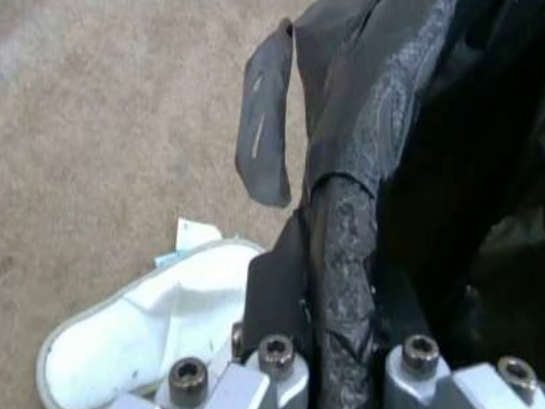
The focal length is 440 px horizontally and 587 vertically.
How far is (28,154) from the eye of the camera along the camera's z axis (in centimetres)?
52.3

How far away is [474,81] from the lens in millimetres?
157

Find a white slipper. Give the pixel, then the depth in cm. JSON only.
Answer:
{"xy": [135, 330], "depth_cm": 45.0}

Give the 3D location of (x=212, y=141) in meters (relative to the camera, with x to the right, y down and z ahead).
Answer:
(-0.085, -0.068, 0.642)

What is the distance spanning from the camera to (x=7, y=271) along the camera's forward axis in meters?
0.455

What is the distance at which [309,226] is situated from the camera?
0.112 m

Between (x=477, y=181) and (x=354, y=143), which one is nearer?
(x=354, y=143)

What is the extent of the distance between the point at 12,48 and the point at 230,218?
1.073 ft

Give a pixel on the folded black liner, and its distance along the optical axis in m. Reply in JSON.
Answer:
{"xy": [343, 285], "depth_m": 0.096}

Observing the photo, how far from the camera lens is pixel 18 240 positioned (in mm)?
473

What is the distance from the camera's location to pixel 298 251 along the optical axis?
120mm

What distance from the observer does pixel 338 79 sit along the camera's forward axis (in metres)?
0.121

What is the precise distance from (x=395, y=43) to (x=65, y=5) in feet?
2.145

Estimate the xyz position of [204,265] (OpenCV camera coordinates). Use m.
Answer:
(-0.076, 0.052, 0.495)

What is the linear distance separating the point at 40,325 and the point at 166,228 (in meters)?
0.165

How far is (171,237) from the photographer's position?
21.47 inches

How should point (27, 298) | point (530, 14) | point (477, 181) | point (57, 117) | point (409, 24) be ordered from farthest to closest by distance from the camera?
point (57, 117) > point (27, 298) > point (477, 181) > point (530, 14) > point (409, 24)

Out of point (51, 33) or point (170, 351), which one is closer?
point (170, 351)

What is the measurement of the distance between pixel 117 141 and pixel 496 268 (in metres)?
0.496
